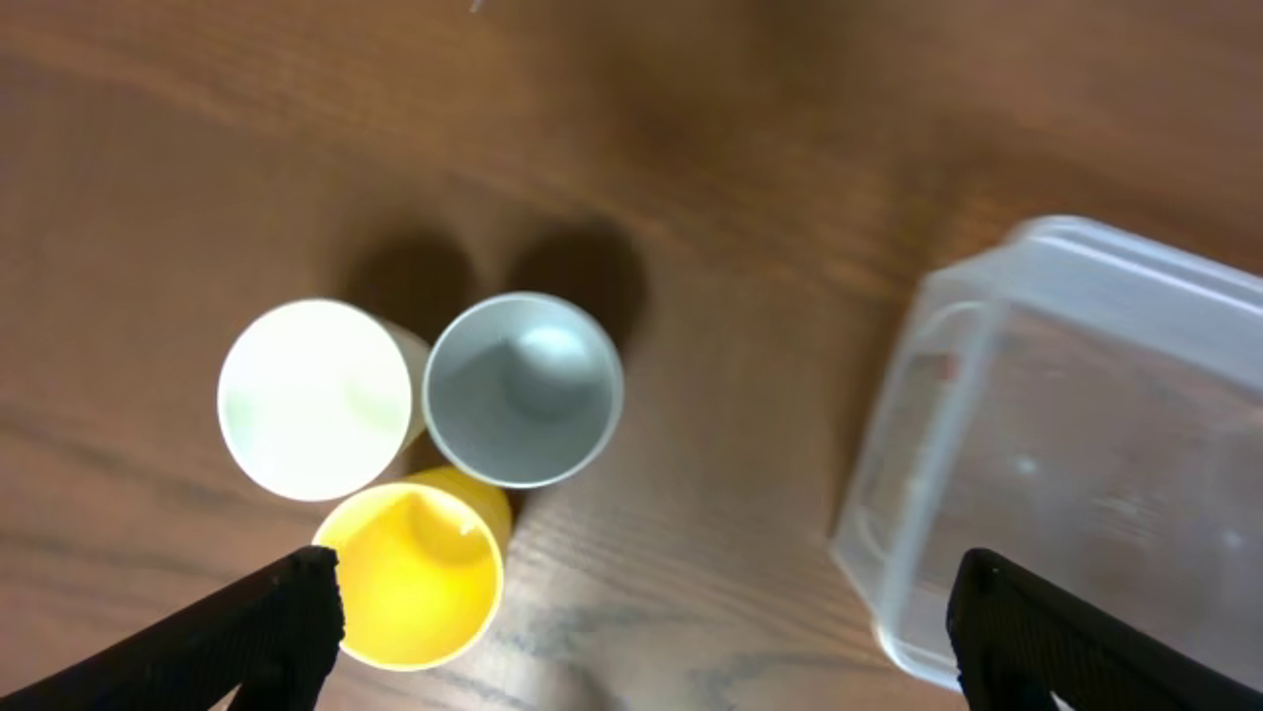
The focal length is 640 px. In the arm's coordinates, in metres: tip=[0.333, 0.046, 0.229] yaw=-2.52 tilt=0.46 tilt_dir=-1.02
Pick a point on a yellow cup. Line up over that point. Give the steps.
Yellow cup: pixel (415, 532)
Where the gripper would land: (617, 421)
Offset right in the picture ≈ -0.105 m
Offset up in the picture ≈ -0.059 m
Picture right, in the arm's axes = (cos(yaw), sin(yaw)) = (cos(-2.52), sin(-2.52)) = (-0.813, -0.582)
Picture up, in the arm's axes = (-sin(yaw), cos(yaw)) = (0.582, -0.813)
Move = offset right × picture right + offset up × picture up = -0.105 × (-0.813, -0.582) + (-0.059) × (0.582, -0.813) = (0.051, 0.109) m
Goal = tip + move = (0.333, 0.046) + (0.051, 0.109) = (0.384, 0.155) m
Length of the move = √(0.051² + 0.109²) = 0.120 m
Lined up before the move (within 0.02 m)? 0.120 ≥ 0.02, so no
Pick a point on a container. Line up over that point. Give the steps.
Container: pixel (1062, 453)
Where the gripper would land: (617, 421)
Offset right in the picture ≈ 0.237 m
Offset up in the picture ≈ -0.016 m
Picture right, in the arm's axes = (cos(yaw), sin(yaw)) = (cos(-2.52), sin(-2.52)) = (-0.813, -0.582)
Picture up, in the arm's axes = (-sin(yaw), cos(yaw)) = (0.582, -0.813)
Move = offset right × picture right + offset up × picture up = 0.237 × (-0.813, -0.582) + (-0.016) × (0.582, -0.813) = (-0.202, -0.125) m
Goal = tip + move = (0.333, 0.046) + (-0.202, -0.125) = (0.131, -0.079) m
Length of the move = √((-0.202)² + (-0.125)²) = 0.238 m
Lined up before the move (within 0.02 m)? 0.238 ≥ 0.02, so no
